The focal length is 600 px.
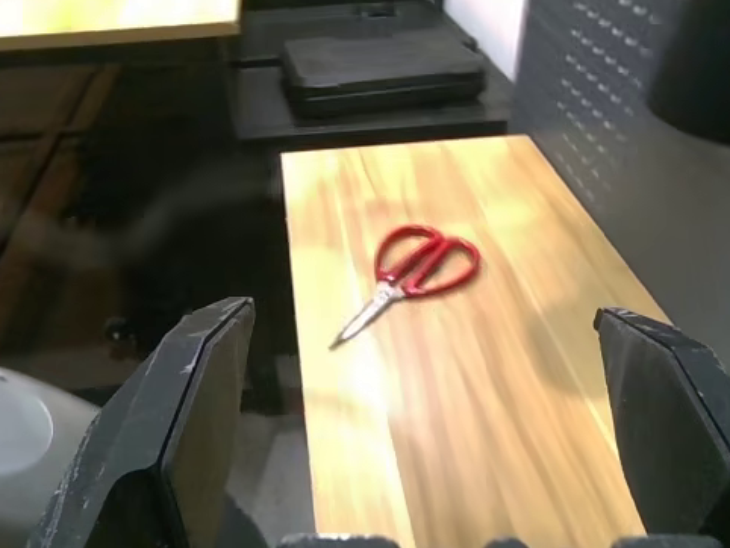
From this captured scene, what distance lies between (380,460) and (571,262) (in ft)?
0.827

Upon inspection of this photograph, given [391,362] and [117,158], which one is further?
[117,158]

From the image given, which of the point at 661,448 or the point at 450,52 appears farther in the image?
the point at 450,52

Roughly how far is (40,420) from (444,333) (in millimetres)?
262

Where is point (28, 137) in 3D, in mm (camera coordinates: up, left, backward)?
(488, 1203, -2163)

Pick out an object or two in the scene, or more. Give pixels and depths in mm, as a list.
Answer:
- red scissors [417,264]: 501 mm

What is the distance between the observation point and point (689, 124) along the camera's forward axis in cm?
27.4

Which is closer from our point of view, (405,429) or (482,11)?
(405,429)

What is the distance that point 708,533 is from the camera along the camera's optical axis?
3.26 inches

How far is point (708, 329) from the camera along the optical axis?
1.373 feet

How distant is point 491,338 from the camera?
43.1 centimetres

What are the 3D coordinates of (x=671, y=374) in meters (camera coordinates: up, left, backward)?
(-0.016, -0.050, -0.096)

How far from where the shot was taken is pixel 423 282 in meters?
0.485

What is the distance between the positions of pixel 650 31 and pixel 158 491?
491 mm

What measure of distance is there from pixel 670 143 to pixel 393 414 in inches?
11.32

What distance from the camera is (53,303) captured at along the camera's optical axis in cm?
141.8

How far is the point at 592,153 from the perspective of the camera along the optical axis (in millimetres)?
555

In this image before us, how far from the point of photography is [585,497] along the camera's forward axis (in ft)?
1.084
